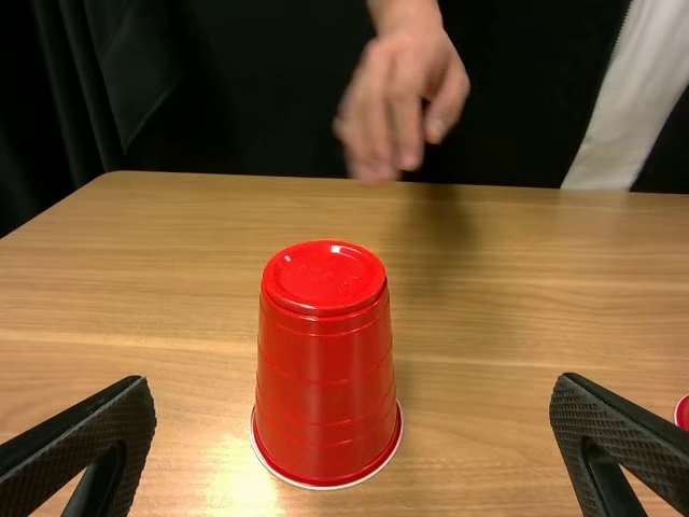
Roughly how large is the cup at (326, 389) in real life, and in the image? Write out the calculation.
Physical size ≈ 13.6 cm
Edge pixels: (326, 240), (326, 489)
Size in pixels = 489 - 240 = 249 px
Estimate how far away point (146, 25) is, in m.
0.579
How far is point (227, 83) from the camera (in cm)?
61.0
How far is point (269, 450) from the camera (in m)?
0.233
